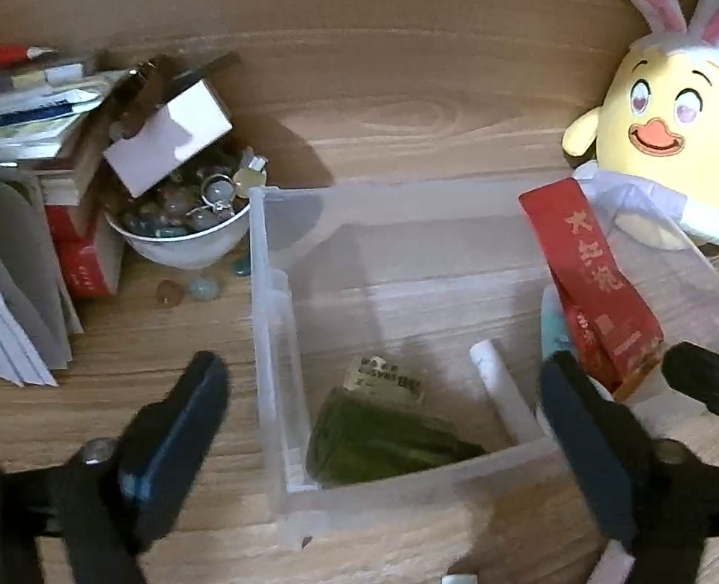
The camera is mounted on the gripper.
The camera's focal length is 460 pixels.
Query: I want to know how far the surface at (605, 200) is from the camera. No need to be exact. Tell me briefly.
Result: Close to 30 cm.
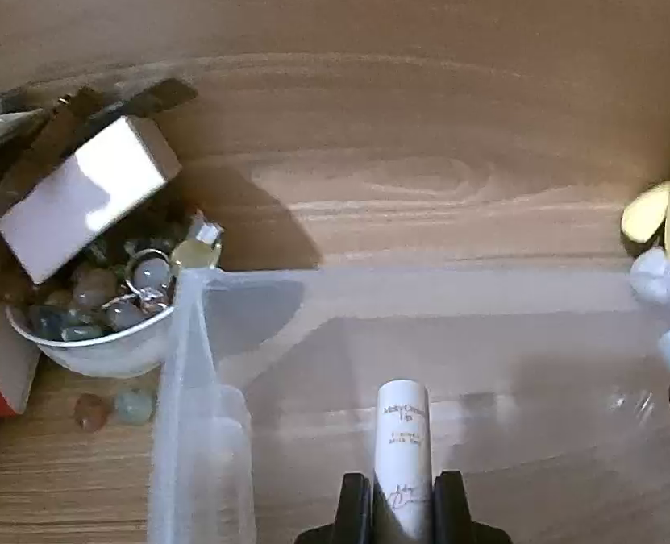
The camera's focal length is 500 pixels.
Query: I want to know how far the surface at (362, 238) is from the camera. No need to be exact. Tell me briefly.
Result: Close to 30 cm.
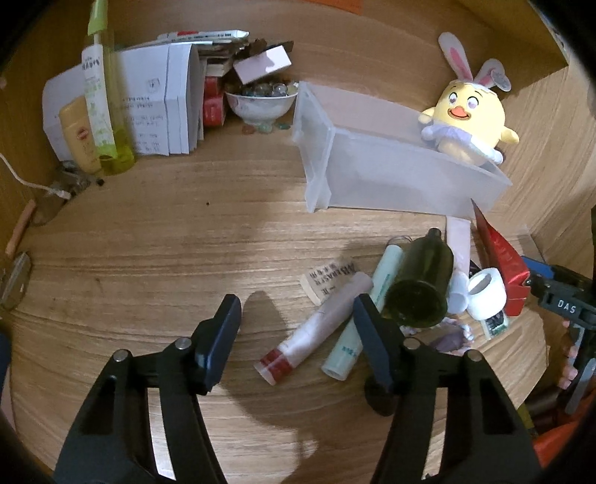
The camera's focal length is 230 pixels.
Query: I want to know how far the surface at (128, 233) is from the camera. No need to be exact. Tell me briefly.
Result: Close to 15 cm.
